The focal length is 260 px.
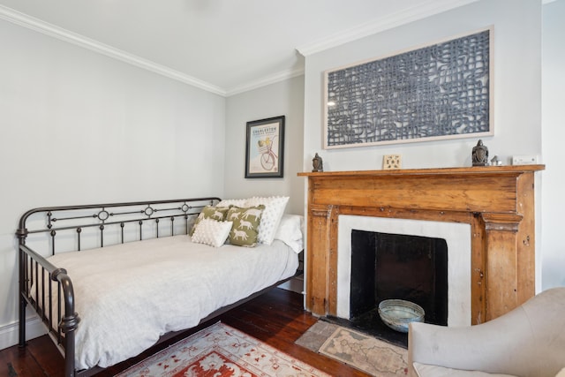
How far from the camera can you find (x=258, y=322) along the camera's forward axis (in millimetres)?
2279

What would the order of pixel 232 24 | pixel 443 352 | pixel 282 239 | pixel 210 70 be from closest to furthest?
pixel 443 352 → pixel 232 24 → pixel 282 239 → pixel 210 70

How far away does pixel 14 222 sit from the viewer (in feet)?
6.50

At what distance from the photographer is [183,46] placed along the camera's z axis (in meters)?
2.46

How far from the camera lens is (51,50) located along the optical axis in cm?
216

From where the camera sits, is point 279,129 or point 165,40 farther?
point 279,129

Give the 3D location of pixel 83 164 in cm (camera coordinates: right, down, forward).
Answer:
(-177, -21, 233)

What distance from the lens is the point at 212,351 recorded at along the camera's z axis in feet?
6.11

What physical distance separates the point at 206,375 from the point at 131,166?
2026 millimetres

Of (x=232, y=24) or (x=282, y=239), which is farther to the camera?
(x=282, y=239)

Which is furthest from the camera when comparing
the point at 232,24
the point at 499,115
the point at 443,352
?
the point at 232,24

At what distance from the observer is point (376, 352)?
1.84m

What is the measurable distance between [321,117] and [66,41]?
7.52 feet

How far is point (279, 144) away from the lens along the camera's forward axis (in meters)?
3.09

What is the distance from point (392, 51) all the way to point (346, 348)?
2267mm

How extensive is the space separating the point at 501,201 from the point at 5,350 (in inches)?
139

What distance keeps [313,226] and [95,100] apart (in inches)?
91.1

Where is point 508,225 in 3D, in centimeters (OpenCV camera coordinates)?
(139, 23, 161)

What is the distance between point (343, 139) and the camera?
229 centimetres

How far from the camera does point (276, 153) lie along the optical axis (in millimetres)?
3123

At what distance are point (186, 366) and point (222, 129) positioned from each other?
275 cm

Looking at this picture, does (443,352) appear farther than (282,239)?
No

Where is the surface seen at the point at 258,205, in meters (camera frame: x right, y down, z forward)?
(-0.24, 0.17, 2.61)
